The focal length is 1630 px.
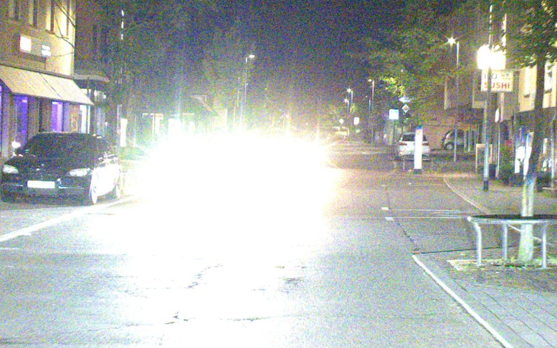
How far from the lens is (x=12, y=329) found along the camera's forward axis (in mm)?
12942

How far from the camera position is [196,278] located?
17913 mm

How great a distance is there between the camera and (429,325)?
536 inches

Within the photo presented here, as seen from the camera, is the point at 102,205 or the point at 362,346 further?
the point at 102,205

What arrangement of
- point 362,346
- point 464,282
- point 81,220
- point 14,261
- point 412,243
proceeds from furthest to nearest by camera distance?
point 81,220, point 412,243, point 14,261, point 464,282, point 362,346

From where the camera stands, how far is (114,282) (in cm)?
1707

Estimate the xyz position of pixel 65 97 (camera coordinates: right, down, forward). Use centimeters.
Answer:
(-640, -228, 4901)

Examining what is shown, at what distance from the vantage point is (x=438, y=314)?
47.3ft

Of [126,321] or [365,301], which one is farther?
[365,301]

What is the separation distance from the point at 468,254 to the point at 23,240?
20.5ft

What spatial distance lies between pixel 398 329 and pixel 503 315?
1390 mm

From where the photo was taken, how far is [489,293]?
16.2m

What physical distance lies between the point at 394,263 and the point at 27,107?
2879cm

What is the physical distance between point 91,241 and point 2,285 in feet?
22.3

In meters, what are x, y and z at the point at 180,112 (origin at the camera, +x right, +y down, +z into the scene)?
(-4.85, -3.03, 80.12)

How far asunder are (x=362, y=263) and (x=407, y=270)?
4.17ft

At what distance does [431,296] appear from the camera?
53.0 feet

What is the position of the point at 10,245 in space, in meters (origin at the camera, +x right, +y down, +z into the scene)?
(-3.59, 0.95, 21.92)

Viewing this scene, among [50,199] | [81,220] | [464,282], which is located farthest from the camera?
[50,199]

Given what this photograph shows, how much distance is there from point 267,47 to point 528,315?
50302 mm

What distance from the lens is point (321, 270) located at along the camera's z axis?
1897 cm

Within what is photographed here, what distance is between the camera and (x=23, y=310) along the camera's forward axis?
14.3 m

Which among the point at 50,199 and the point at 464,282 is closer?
the point at 464,282
